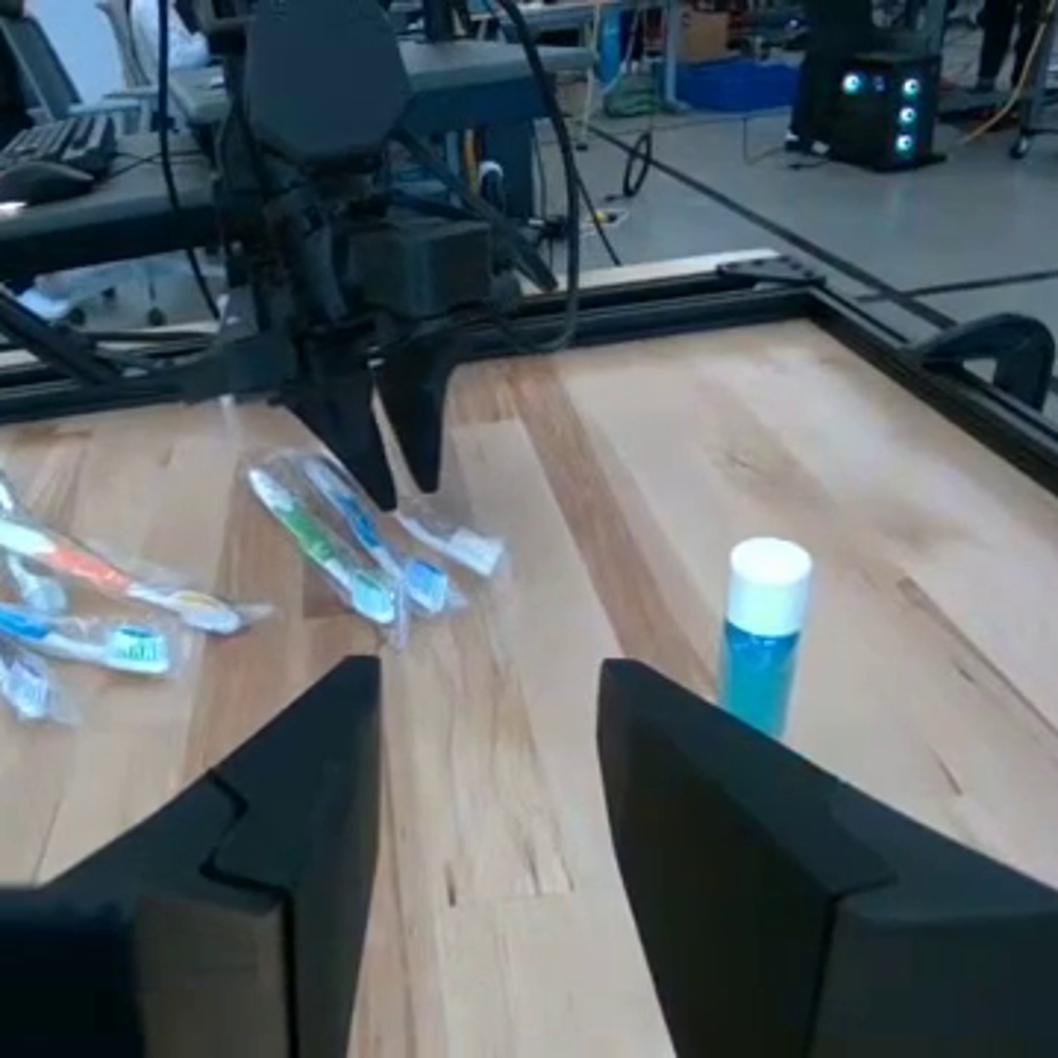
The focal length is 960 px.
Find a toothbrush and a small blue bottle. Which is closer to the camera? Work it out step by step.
Toothbrush: pixel (24, 539), depth ~ 48.6 cm
Small blue bottle: pixel (768, 568), depth ~ 27.1 cm
Compare the depths: 27.1 < 48.6
Closer: small blue bottle
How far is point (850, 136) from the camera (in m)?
4.38
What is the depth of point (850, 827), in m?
0.07
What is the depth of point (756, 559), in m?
0.27
